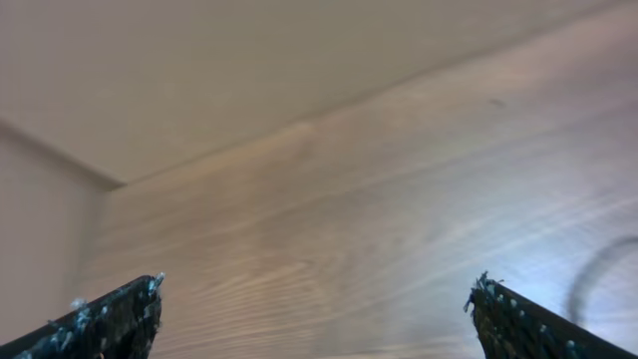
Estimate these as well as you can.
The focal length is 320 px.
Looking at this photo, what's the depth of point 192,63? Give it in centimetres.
46.9 centimetres
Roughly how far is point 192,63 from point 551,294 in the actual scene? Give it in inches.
20.8 inches
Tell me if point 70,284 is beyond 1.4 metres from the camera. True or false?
False
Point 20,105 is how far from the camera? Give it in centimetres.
50.7 centimetres
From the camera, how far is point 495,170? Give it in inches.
16.0 inches
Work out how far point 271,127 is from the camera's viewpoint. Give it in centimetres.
59.4 centimetres
